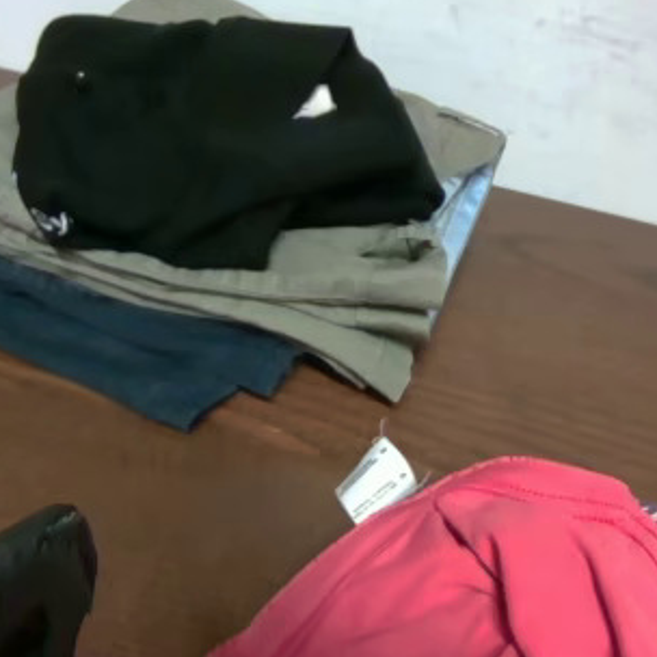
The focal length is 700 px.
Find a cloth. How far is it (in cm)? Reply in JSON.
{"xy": [171, 163], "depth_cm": 33.0}
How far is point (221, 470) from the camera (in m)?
0.298
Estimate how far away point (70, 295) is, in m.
0.327
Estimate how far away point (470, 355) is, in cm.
40.4
